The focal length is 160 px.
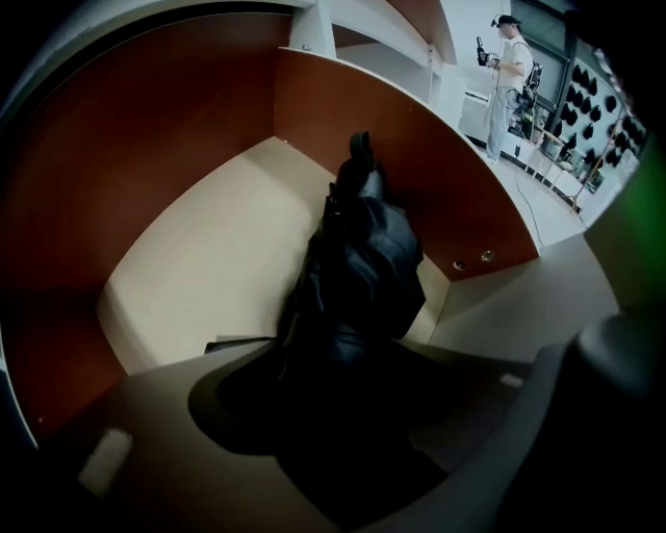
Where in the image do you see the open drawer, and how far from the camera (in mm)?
(198, 259), 107 mm

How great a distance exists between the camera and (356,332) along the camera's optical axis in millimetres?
81

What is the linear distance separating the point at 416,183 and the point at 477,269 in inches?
4.07

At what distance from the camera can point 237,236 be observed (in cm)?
11.9

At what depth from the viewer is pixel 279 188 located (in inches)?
5.47

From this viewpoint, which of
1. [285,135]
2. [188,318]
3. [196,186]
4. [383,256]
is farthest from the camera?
[285,135]

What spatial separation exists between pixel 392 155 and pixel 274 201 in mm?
108

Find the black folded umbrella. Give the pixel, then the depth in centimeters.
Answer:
[358,281], 7.2 centimeters

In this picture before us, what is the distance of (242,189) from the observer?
0.131m

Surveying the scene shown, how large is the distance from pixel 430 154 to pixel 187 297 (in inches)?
8.30

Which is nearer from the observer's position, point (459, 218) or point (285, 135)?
point (459, 218)

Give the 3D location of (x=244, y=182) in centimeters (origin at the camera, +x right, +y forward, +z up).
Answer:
(-8.6, 13.3, 8.1)

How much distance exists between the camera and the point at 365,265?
0.073 m

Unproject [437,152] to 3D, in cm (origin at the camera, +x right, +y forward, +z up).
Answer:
(7.2, 8.2, 7.7)

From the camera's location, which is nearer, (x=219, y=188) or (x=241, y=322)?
(x=241, y=322)

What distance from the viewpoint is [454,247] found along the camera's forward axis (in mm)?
126

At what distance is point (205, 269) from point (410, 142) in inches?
7.19

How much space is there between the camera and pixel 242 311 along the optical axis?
0.106 metres

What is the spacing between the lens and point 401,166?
0.348ft
